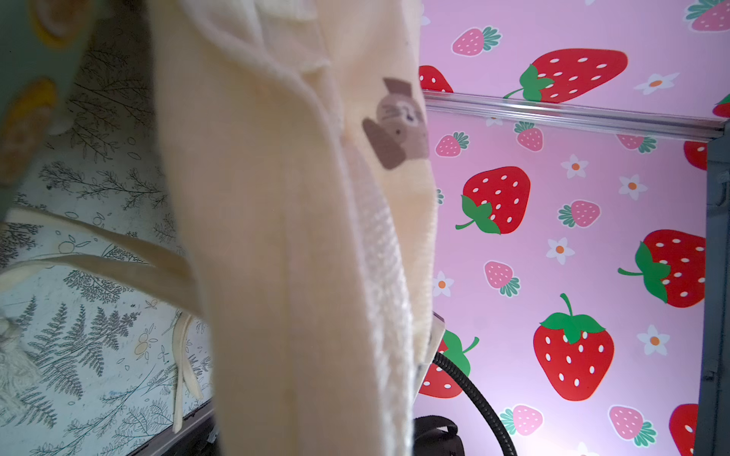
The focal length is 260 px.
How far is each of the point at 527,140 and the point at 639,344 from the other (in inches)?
20.45

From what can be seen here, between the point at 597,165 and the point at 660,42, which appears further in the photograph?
the point at 597,165

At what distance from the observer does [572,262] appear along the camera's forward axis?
627 mm

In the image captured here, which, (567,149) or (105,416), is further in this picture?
(567,149)

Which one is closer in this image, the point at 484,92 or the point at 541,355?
the point at 541,355

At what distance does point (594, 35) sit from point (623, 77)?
0.471 feet

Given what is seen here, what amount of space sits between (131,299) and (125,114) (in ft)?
0.494

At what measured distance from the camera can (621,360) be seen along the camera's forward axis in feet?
1.920

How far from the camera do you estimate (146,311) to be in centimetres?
25.0

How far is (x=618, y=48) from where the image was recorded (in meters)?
0.496

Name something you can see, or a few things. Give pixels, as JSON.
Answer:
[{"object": "white woven strip", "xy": [381, 245]}]

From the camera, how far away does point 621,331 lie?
592 millimetres

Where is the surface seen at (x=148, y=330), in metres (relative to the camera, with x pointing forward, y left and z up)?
(0.255, 0.209, -0.089)

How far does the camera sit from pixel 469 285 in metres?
0.655

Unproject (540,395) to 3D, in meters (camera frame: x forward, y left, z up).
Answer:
(0.600, -0.434, -0.355)

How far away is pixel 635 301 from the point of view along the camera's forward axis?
23.47 inches

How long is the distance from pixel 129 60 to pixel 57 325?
0.193 m

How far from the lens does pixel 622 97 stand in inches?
23.30
